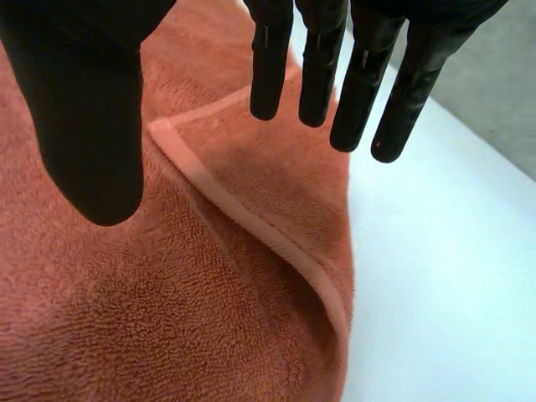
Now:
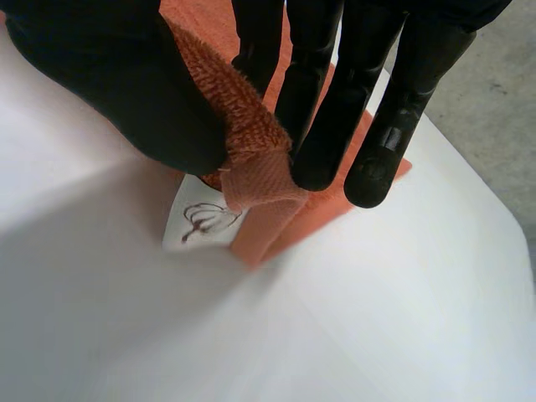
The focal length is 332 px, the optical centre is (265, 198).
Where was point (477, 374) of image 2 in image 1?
out of view
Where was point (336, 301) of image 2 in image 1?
[384, 373]
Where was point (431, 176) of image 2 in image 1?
[491, 202]
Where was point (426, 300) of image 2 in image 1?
[504, 361]
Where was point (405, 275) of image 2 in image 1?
[471, 329]
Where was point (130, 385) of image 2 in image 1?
out of view
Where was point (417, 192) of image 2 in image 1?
[475, 224]
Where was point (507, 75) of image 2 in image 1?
out of view
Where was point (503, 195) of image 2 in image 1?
out of view
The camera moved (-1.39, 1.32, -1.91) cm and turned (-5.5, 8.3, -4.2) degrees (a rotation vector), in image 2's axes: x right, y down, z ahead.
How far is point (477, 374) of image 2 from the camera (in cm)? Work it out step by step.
Match in image 1: out of view, so can't triangulate
Estimated depth ≈ 25.9 cm
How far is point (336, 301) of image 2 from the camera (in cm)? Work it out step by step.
Match in image 1: (384, 373)
Lens distortion: small
Corrected for the turn = (384, 373) rotated by (5.5, -8.3, 4.2) degrees = (317, 334)
Shift in y = 334 − 301 = 33 px
Pixels from centre = 334 − 198 = 136 px
Depth = (focal length × move down − pixels from centre × move ahead) / shift = (332 × 1.32 − 136 × (-1.91)) / 33 = (438.24 − (-259.76)) / 33 = 698 / 33 = 21.2 cm
